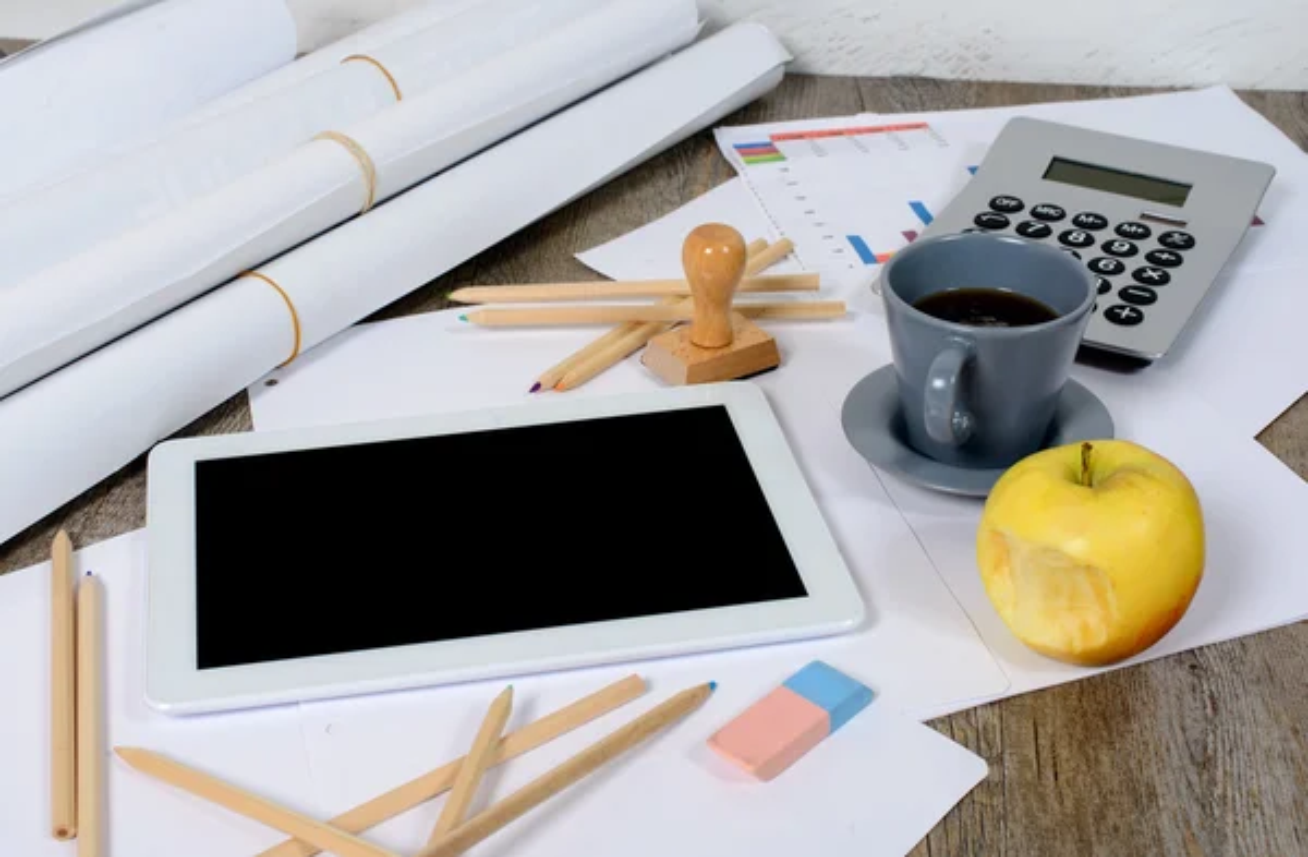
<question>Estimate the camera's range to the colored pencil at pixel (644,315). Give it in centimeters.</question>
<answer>95.1 cm</answer>
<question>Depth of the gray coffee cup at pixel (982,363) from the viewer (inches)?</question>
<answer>32.1 in</answer>
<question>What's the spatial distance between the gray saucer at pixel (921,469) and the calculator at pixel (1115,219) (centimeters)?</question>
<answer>22.2 cm</answer>
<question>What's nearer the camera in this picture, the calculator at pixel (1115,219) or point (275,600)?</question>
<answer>point (275,600)</answer>
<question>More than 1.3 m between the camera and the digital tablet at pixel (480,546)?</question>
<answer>nope</answer>
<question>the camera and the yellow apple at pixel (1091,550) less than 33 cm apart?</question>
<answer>nope</answer>
